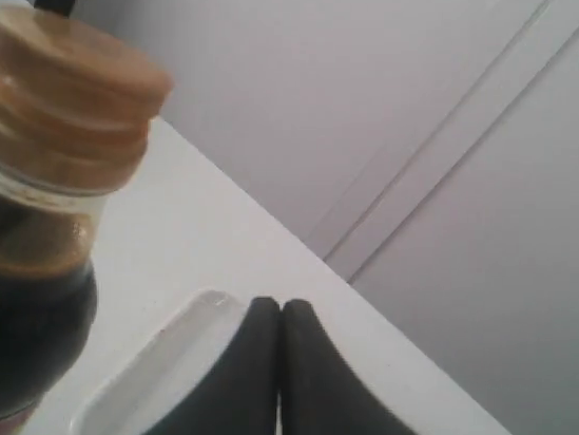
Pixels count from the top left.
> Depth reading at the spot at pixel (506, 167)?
Approximately 91.7 cm.
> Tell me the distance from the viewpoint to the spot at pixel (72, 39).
Close to 11.5 cm.
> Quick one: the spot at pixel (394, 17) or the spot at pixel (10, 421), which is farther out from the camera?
The more distant is the spot at pixel (394, 17).
